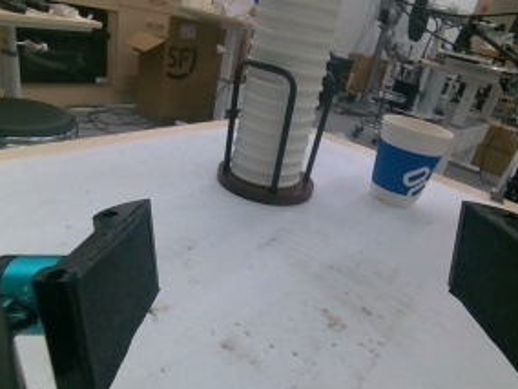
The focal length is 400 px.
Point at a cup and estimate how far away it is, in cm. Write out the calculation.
Pixel: (414, 143)
Edge pixels: (399, 204), (420, 121)
Apparent size = sqrt((420 - 399)^2 + (204 - 121)^2) = 86 px
True size ≈ 10.0 cm
Distance from the camera = focal length * true size / apparent size = 400 * 10.0 / 86 = 46.5 cm
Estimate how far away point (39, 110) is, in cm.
116.6
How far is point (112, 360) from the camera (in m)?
0.08
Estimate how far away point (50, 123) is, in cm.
109.4
